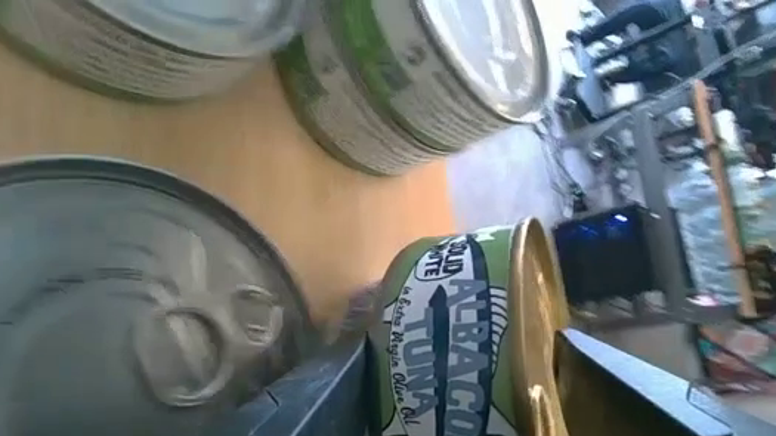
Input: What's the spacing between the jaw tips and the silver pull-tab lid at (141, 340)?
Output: roughly 6.7 cm
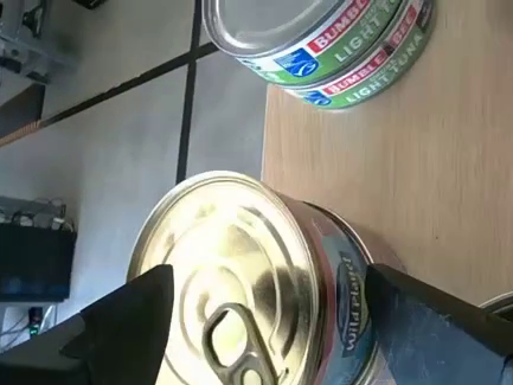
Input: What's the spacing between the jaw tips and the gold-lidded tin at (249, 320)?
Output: roughly 1.3 cm
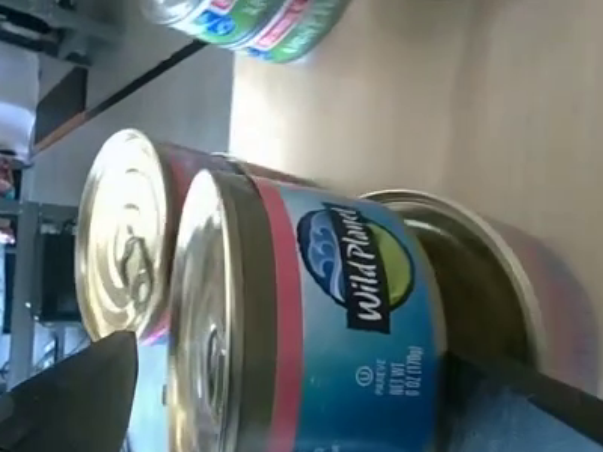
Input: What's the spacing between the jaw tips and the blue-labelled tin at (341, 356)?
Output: roughly 2.3 cm
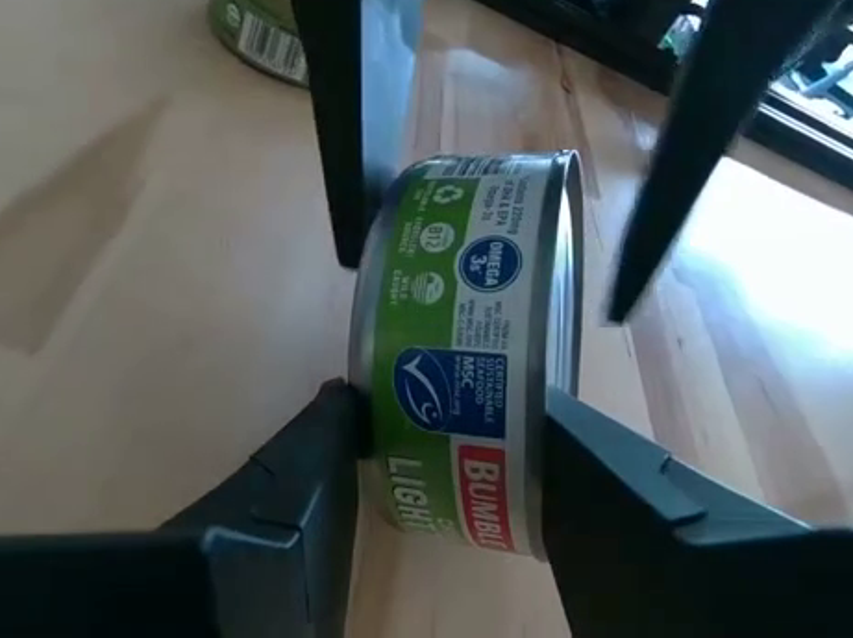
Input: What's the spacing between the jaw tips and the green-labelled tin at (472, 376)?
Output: roughly 1.7 cm
